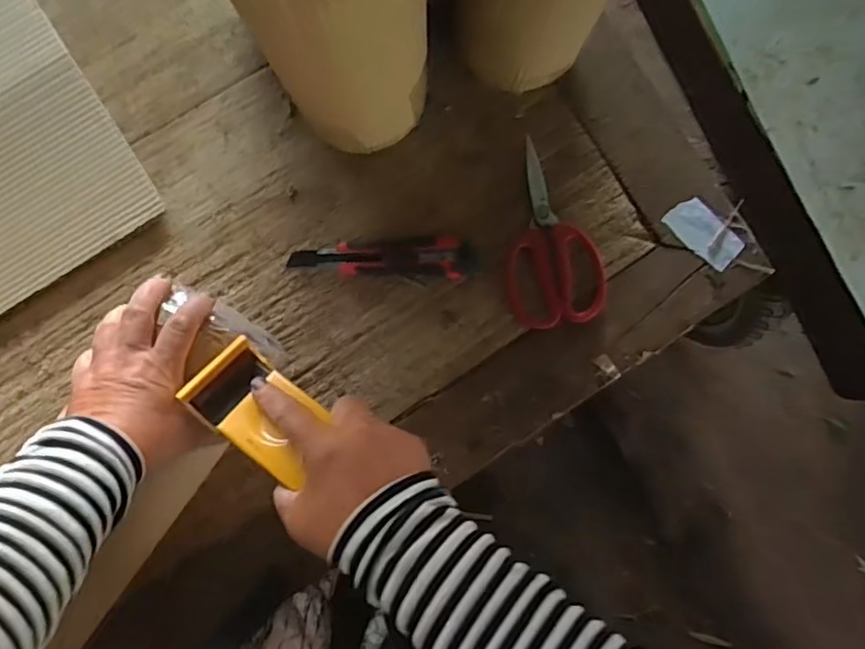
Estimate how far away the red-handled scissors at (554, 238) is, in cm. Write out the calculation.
Edges: (529, 136), (527, 327)
Real span across the view: about 19.4 cm
Span in pixels = sqrt((529 - 527)^2 + (327 - 136)^2) = 191 px
Focal length: about 600 px
Distance from the camera = focal length * real span / span in pixels = 600 * 19.4 / 191 = 60.9 cm
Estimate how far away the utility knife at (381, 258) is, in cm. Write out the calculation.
Edges: (292, 252), (476, 263)
Real span across the view: about 18.5 cm
Span in pixels = sqrt((476 - 292)^2 + (263 - 252)^2) = 184 px
Distance from the camera = focal length * real span / span in pixels = 600 * 18.5 / 184 = 60.3 cm
